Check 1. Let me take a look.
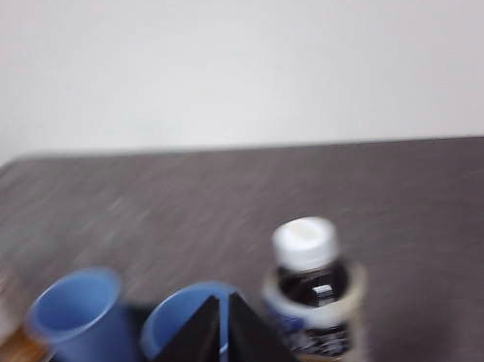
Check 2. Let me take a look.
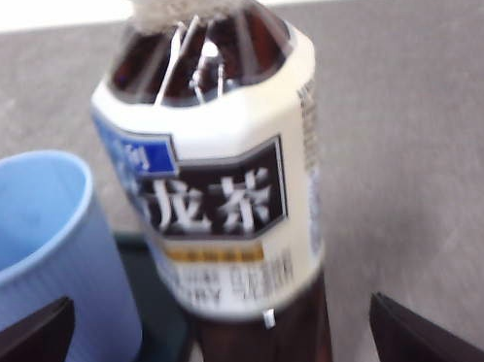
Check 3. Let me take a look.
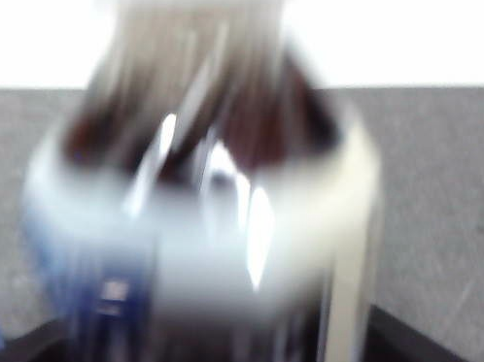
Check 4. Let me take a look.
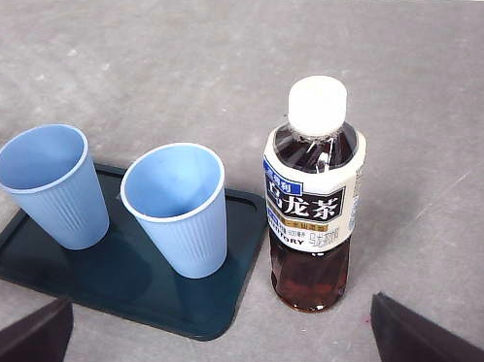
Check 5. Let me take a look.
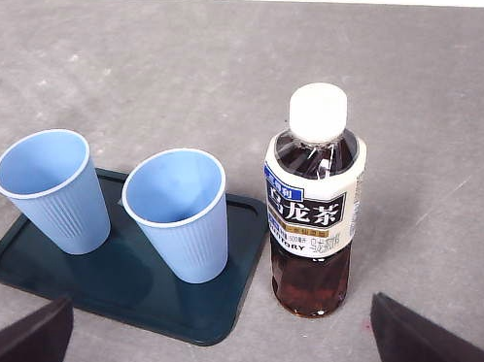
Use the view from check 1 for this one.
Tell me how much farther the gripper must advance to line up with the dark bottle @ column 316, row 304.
4.2 inches.
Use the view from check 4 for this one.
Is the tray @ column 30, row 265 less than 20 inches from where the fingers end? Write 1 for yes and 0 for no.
1
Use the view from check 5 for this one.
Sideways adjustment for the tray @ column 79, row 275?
5.5 inches to the left.
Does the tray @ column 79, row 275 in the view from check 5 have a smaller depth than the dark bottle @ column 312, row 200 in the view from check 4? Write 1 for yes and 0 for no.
0
